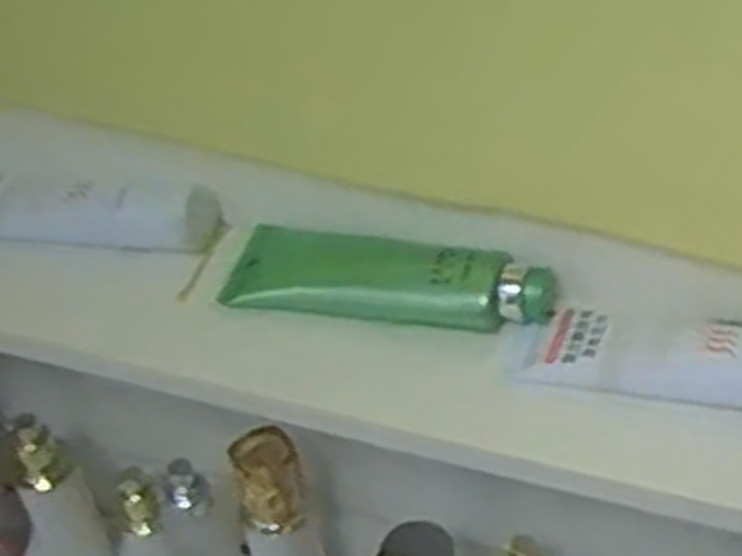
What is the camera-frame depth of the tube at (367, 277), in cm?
56.0
